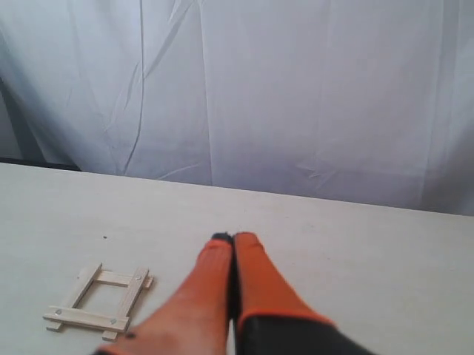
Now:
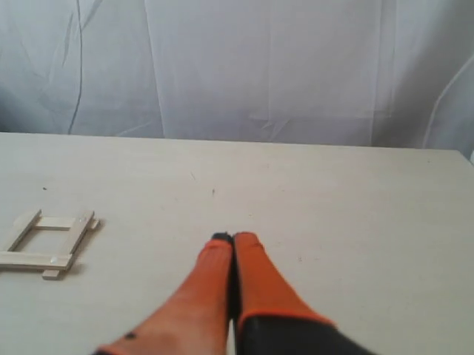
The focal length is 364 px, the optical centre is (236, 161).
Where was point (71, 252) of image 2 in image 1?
[128, 314]
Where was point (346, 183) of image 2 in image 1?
[393, 253]
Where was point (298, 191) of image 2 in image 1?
[343, 259]
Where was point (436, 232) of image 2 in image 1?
out of view
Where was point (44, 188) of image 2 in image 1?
[104, 237]
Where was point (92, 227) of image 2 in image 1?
[147, 286]
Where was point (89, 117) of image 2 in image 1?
[145, 155]
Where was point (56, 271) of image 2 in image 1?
[114, 333]
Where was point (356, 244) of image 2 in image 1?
[401, 331]
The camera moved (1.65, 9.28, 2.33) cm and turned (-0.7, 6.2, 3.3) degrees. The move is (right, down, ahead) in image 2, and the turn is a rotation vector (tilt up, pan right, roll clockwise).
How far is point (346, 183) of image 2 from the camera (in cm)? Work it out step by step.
Match in image 1: (393, 253)
Lens distortion: small
Without the rotation = (393, 253) rotated by (0.7, -6.2, -3.3) degrees = (352, 237)
Shift in y = 237 - 183 = 54 px
Pixels from centre = 237 - 161 = 76 px
Depth = (focal length * move down - pixels from centre * move ahead) / shift = (364 * 9.28 - 76 * 2.33) / 54 = (3377.92 - 177.08) / 54 = 3200.84 / 54 = 59.3 cm
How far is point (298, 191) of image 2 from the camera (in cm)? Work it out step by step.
Match in image 1: (343, 259)
Lens distortion: small
Without the rotation = (343, 259) rotated by (0.7, -6.2, -3.3) degrees = (306, 247)
Shift in y = 247 - 191 = 56 px
Pixels from centre = 247 - 161 = 86 px
Depth = (focal length * move down - pixels from centre * move ahead) / shift = (364 * 9.28 - 86 * 2.33) / 56 = (3377.92 - 200.38) / 56 = 3177.54 / 56 = 56.7 cm
